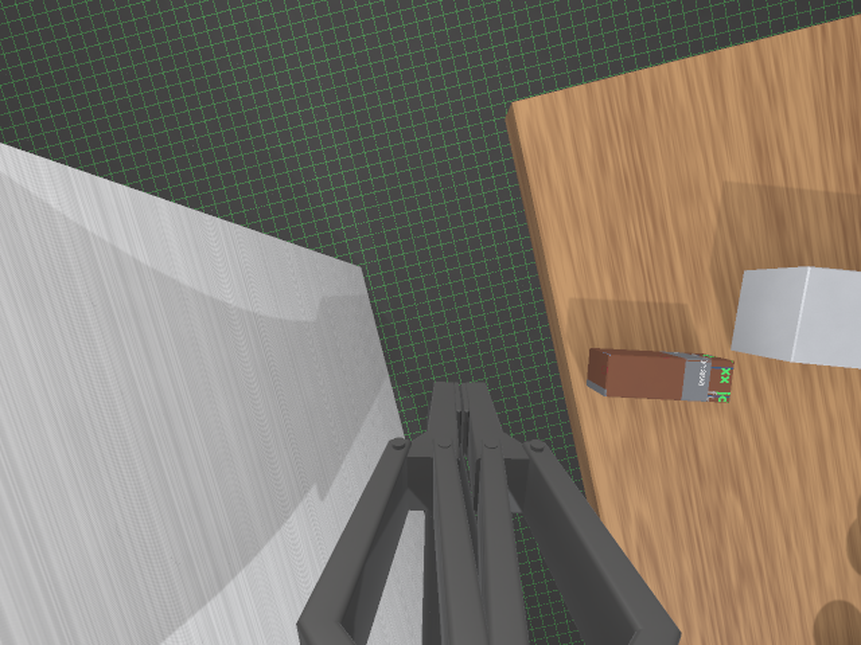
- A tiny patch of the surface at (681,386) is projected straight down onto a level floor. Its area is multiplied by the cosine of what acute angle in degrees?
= 0
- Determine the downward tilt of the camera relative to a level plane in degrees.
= 85
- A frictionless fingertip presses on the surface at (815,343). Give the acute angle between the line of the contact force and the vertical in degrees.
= 0
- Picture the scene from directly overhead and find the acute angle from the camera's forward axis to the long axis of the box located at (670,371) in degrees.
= 87
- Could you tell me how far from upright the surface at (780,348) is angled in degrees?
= 0
